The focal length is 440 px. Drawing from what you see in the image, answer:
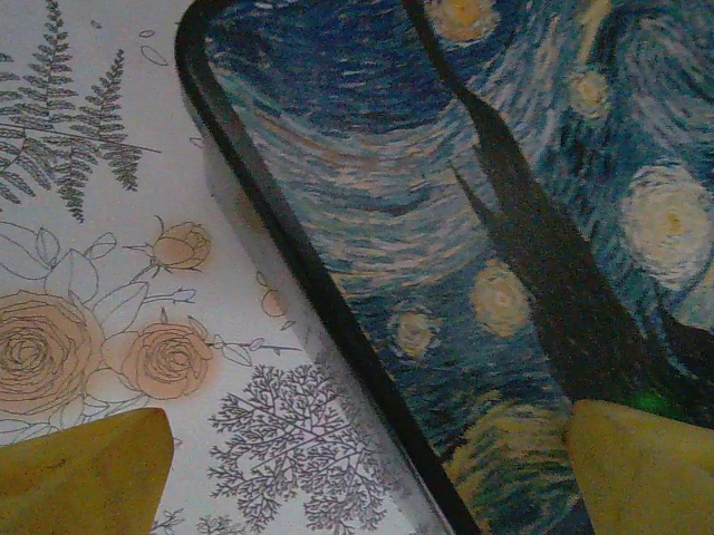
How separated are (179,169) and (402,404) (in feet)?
0.388

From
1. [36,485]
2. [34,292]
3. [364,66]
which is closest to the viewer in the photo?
[36,485]

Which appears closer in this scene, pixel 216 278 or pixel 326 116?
pixel 326 116

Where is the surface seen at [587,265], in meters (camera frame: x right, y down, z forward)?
(0.052, -0.001, 0.099)

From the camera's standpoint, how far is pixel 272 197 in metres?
0.079

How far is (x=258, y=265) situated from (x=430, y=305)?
0.283ft

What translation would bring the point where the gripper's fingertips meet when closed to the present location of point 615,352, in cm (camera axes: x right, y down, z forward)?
(5.7, -1.5, 0.6)

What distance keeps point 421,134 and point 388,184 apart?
0.013 meters

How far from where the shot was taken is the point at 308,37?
8.3 cm

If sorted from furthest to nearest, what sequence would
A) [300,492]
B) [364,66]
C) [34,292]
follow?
1. [300,492]
2. [34,292]
3. [364,66]

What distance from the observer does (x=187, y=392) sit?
0.495 ft

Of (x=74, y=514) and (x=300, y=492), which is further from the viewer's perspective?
(x=300, y=492)

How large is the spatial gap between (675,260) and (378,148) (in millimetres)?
80

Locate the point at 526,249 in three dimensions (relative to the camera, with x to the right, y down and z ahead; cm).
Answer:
(3.6, -0.4, 9.4)

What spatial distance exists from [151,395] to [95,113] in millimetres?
98

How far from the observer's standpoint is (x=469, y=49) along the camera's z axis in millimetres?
93

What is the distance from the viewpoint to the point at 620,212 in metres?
0.102

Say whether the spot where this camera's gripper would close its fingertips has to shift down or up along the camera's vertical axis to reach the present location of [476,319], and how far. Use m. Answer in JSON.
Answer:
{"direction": "up", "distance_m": 0.024}

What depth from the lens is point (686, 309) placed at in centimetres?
10.6

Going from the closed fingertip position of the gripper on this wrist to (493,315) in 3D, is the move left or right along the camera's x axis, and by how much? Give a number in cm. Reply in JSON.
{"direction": "right", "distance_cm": 2.6}

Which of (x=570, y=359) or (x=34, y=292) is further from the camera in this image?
(x=34, y=292)

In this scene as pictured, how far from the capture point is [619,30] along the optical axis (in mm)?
106

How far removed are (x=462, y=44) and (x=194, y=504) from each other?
163 millimetres

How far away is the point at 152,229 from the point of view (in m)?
0.150

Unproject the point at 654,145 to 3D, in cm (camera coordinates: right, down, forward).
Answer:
(7.2, -3.0, 10.6)

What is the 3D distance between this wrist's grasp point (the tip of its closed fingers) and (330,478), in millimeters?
85

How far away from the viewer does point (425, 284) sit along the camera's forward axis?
87mm
